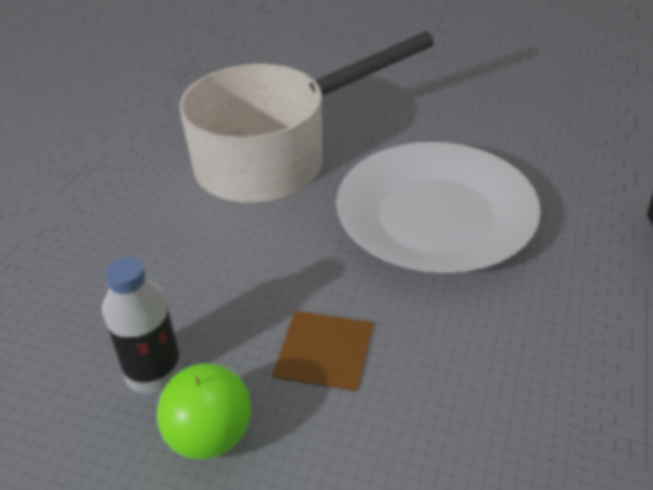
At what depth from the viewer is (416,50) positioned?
0.914 m

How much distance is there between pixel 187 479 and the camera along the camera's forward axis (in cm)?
62.0

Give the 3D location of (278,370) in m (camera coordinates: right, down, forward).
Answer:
(-0.044, 0.115, 0.691)

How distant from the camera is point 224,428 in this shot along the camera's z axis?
0.594 meters

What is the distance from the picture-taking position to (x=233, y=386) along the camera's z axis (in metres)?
0.609

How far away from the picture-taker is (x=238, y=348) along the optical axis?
2.347 feet

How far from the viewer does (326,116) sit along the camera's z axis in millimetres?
1007

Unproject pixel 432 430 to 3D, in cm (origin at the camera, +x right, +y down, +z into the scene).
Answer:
(9.2, 15.8, 64.0)

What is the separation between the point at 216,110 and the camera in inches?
37.42

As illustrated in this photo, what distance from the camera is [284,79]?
36.79 inches

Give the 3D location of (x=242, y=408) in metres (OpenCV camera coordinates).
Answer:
(-0.068, 0.131, 0.608)

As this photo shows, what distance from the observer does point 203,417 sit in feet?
1.931
